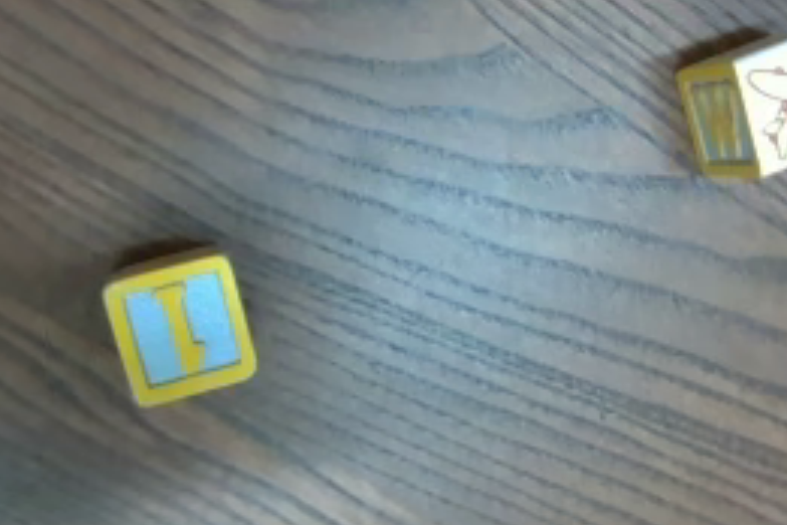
From the image, the width of the yellow-faced cube near [173, 309] is estimated at 2.9 cm.
The yellow-faced cube near [173, 309] has a depth from the camera of 22.4 cm.
